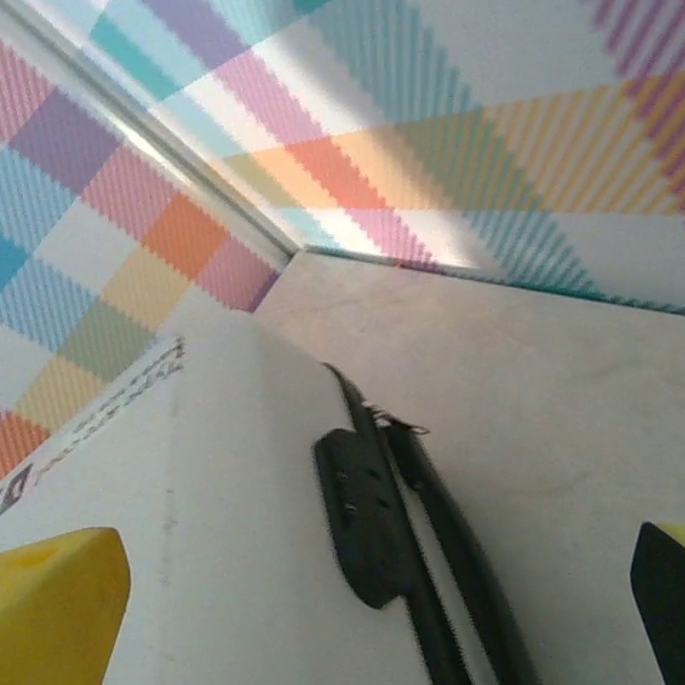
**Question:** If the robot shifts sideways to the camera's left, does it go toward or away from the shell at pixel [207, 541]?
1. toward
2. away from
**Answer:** 1.

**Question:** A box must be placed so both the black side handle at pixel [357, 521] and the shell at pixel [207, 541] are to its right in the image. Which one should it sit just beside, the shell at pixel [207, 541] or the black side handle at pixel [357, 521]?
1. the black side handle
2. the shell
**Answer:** 2.

